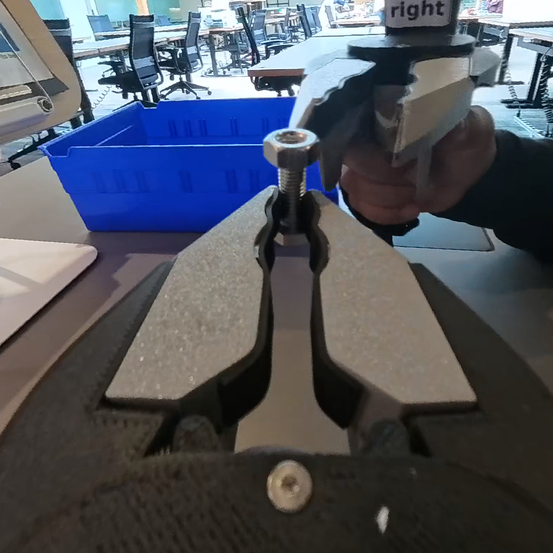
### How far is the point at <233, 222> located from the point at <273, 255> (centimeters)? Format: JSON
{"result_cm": 1.8}

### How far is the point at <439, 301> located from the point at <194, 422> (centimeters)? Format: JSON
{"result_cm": 5.6}

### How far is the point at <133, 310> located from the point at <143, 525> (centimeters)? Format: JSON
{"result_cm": 4.3}

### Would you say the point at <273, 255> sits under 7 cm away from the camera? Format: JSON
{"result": false}

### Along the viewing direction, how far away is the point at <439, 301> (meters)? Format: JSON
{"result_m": 0.084}

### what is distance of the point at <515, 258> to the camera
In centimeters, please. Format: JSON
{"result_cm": 33.3}

